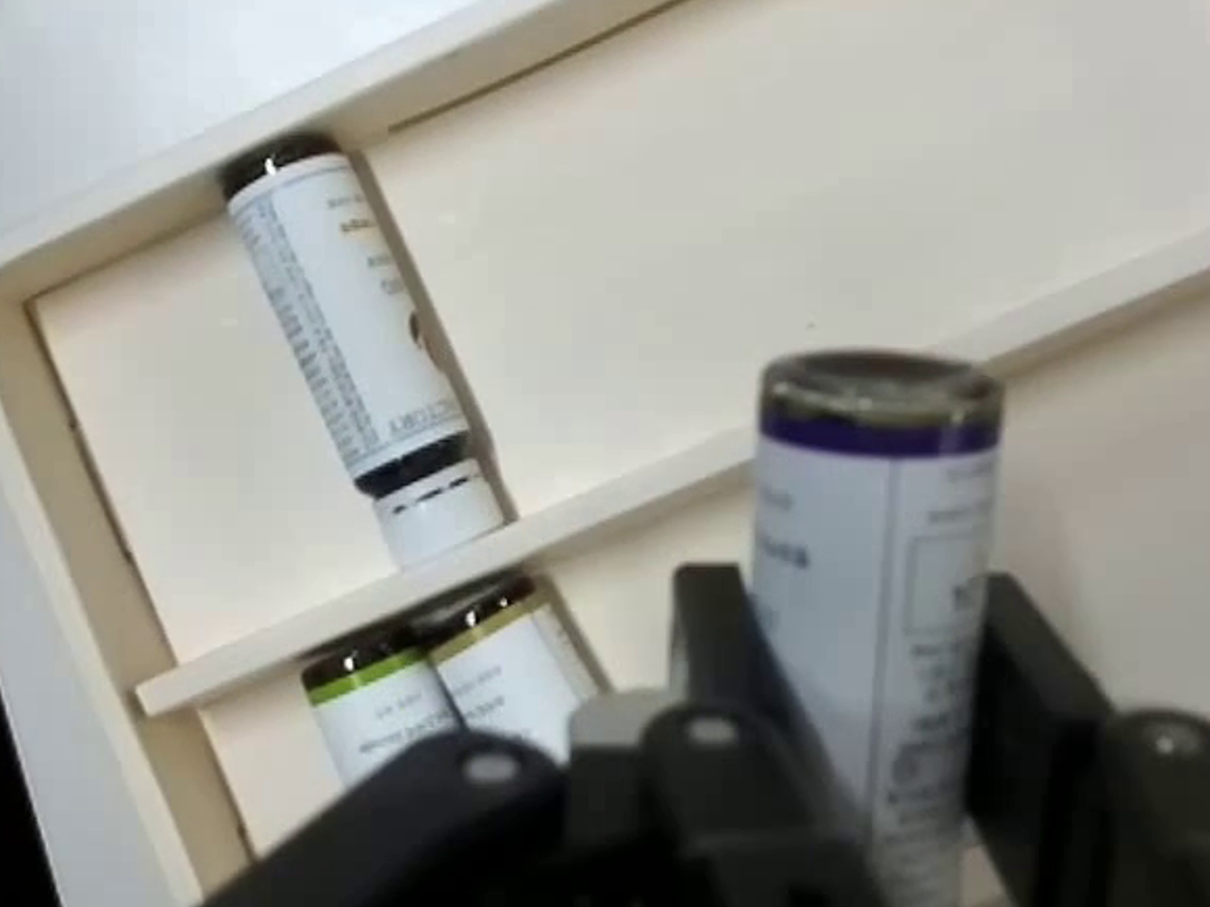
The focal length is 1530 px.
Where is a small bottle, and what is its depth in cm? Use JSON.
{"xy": [326, 272], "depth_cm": 27.6}
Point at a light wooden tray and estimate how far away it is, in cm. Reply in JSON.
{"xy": [1131, 94], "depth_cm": 28.3}
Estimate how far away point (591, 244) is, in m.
0.296
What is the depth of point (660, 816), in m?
0.116
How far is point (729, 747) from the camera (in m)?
0.125
